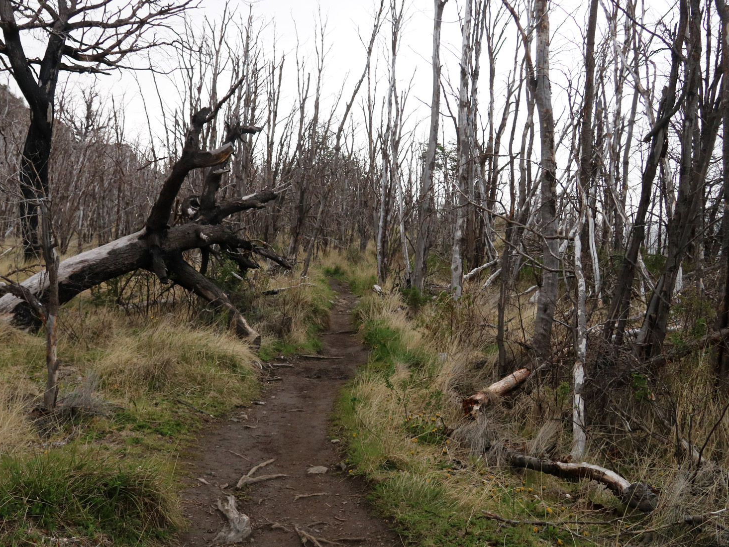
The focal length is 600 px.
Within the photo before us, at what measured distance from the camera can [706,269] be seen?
19.4ft

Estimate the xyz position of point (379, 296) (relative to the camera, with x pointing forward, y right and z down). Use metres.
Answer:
(12.21, 0.28, 0.46)

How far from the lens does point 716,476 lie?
4360mm

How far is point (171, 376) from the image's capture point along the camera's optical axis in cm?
641

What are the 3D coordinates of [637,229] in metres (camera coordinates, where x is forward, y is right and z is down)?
(5.58, 2.44, -0.40)

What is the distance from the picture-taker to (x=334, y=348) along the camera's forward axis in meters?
9.94

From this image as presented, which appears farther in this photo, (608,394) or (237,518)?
(608,394)

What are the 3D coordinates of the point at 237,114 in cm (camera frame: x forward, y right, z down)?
(1273, -275, -343)

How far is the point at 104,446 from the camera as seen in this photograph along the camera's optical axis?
451cm

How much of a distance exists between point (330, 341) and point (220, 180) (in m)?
3.29

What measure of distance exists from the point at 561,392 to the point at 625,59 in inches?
253

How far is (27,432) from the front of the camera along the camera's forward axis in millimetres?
4341

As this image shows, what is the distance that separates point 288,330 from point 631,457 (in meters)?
5.72

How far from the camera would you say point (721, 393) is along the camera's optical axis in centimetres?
528

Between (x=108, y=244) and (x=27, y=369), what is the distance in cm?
272

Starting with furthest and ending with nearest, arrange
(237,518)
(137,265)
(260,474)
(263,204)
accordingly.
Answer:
(263,204) > (137,265) > (260,474) > (237,518)

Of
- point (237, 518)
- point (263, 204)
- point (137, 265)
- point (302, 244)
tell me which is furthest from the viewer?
point (302, 244)

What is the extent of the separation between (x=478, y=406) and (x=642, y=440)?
1363 mm

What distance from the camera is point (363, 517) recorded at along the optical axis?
443 centimetres

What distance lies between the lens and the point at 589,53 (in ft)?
19.7

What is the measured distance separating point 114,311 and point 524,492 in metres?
6.15

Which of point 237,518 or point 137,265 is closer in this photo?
point 237,518

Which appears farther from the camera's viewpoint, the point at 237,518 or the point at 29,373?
the point at 29,373
